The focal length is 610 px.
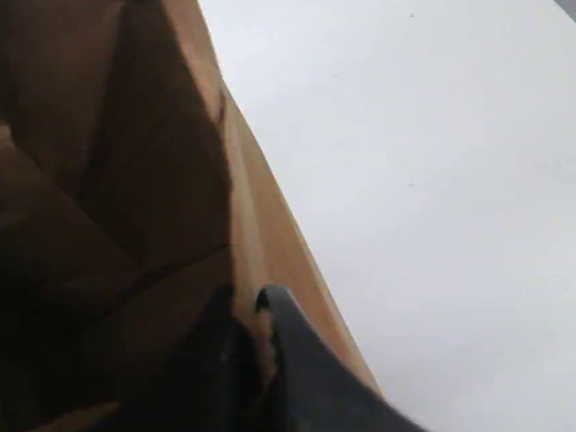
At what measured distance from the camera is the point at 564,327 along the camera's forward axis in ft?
1.133

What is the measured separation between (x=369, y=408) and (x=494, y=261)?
1.017 feet

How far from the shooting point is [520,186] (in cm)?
38.4

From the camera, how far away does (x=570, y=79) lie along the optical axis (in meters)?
0.414

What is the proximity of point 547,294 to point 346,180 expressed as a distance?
0.133 meters

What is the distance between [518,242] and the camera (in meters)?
0.369

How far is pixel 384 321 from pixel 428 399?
4.6 cm

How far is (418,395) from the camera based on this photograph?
0.338 metres

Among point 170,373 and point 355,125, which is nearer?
point 170,373

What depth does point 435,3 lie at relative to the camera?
458 mm

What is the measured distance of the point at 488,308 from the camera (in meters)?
0.354

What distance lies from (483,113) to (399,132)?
0.055 meters

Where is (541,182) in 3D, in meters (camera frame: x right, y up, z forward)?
(0.153, 0.021, 0.384)

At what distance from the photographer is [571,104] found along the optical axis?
40.5 cm

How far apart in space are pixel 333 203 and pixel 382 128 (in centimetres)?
6.5

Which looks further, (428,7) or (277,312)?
(428,7)

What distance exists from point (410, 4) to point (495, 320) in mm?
242

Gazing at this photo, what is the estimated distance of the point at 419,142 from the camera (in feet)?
1.337

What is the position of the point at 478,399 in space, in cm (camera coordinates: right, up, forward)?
(9.9, -9.5, 33.5)

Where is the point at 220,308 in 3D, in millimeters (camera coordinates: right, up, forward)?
(-12, -16, 105)

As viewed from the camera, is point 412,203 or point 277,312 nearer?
point 277,312
